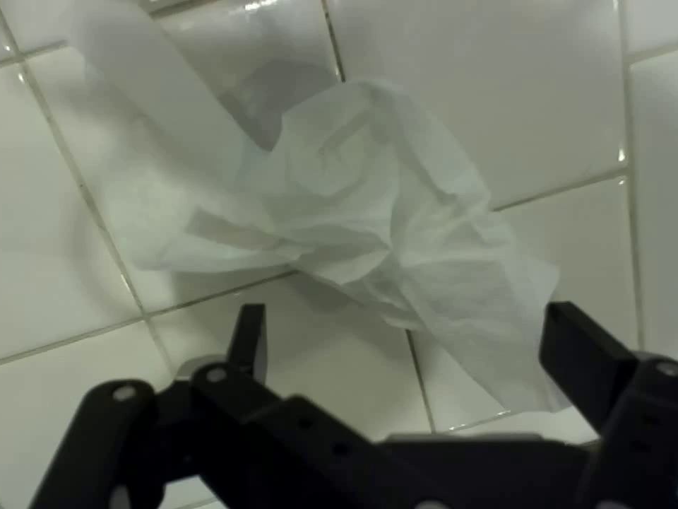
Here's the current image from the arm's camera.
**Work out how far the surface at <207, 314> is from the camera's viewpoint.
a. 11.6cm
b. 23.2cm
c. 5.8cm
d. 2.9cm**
b

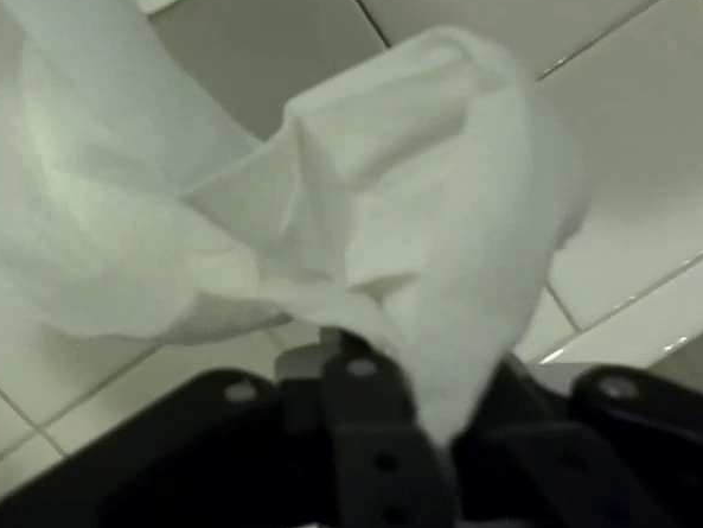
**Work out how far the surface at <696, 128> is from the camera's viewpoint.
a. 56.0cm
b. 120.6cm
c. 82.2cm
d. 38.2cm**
d

